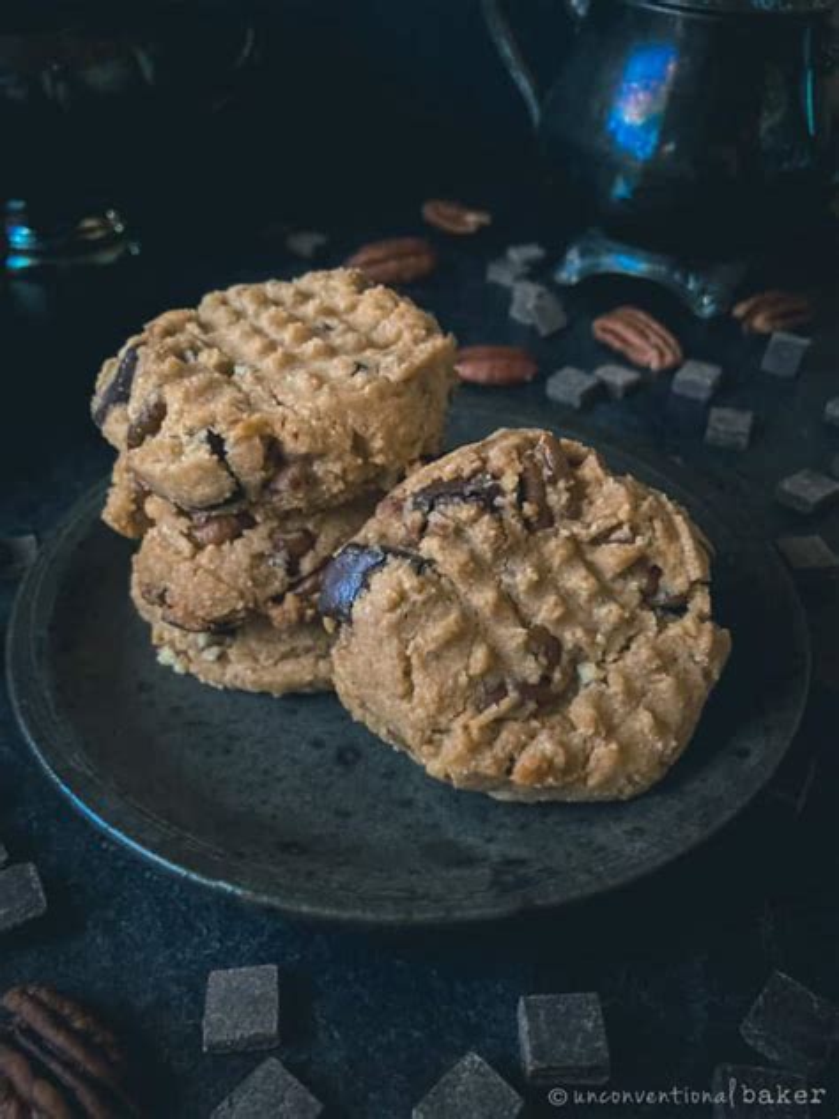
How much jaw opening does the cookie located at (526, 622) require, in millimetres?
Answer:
around 68 mm
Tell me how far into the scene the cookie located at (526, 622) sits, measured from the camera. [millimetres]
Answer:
around 308 mm
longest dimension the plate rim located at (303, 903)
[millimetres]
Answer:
around 132 mm
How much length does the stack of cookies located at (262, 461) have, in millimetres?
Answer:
around 78 mm
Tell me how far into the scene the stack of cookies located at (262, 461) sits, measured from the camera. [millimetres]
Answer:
around 314 mm
